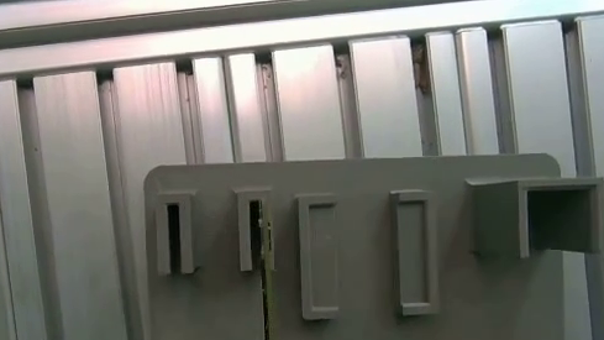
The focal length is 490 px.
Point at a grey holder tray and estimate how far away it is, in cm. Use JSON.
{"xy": [419, 266], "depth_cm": 23.0}
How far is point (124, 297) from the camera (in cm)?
24.4
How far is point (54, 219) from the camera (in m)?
0.24
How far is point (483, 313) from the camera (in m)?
0.24
